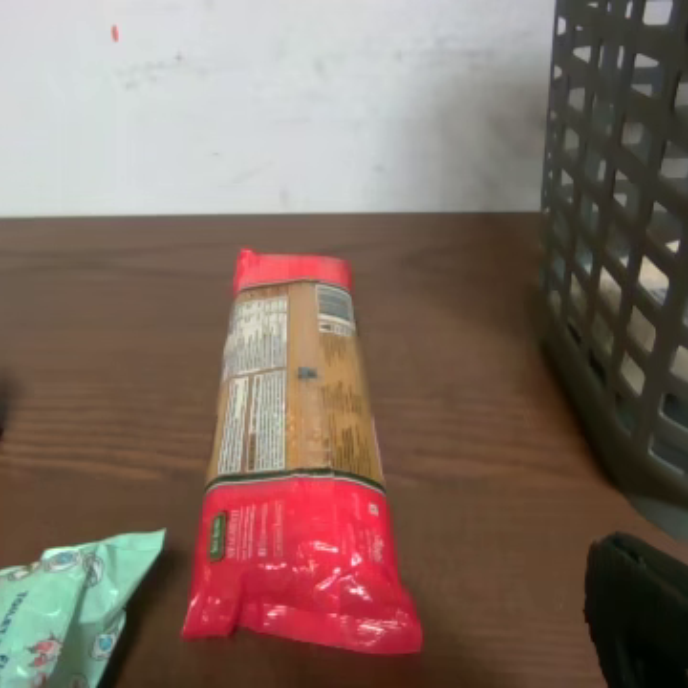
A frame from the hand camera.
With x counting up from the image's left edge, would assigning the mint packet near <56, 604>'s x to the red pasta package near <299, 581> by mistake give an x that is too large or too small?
too small

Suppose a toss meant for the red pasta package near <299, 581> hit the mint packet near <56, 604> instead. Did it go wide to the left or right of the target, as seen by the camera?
left

